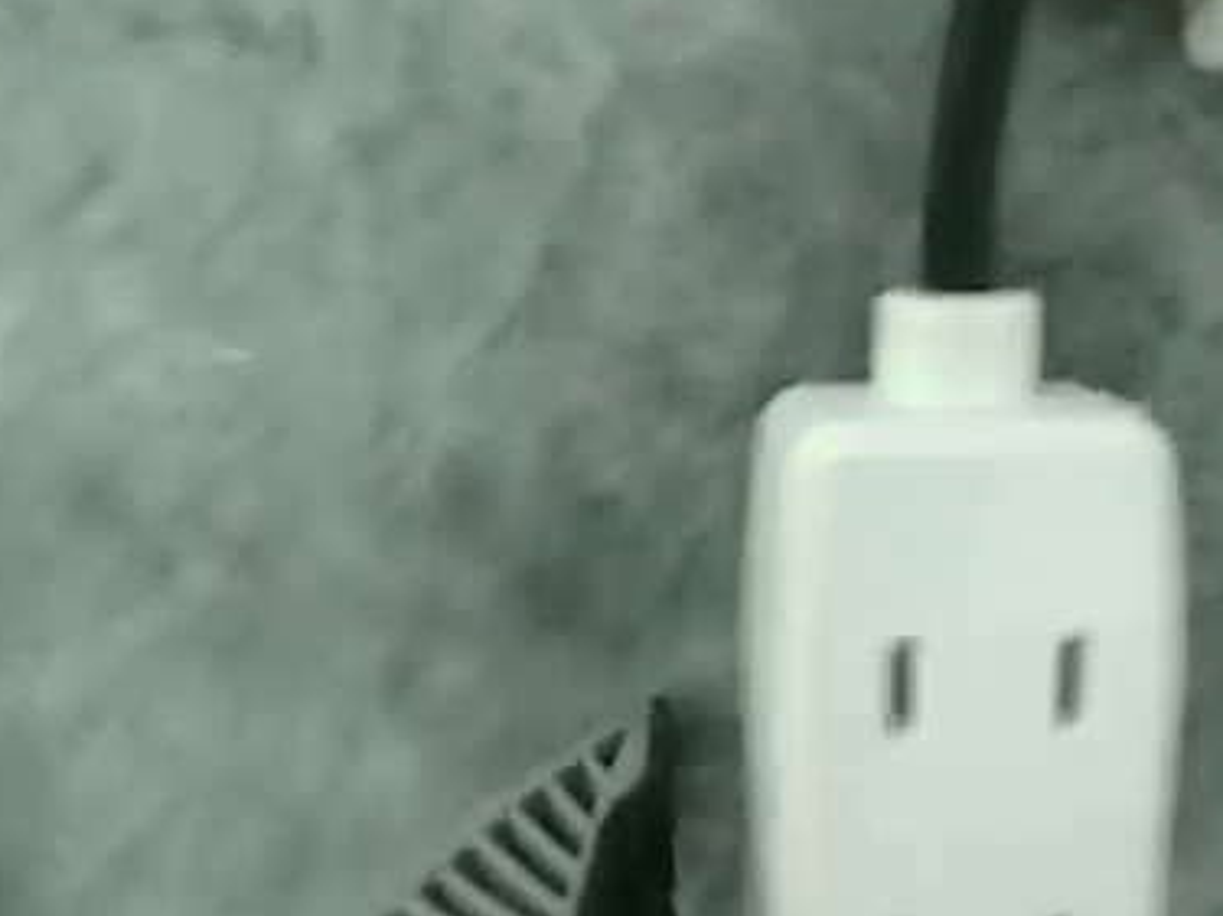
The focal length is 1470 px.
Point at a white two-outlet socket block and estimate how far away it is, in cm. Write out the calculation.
Position in the image: (963, 715)
Edge pixels: (748, 681), (1182, 681)
Size in the image = 1182 - 748 = 434 px
Actual size ~ 3.1 cm
Distance from the camera = focal length * actual size / size in the image = 1470 * 3.1 / 434 = 10.5 cm
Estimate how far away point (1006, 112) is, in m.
0.107
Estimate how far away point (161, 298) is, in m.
0.106
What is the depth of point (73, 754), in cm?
11.2
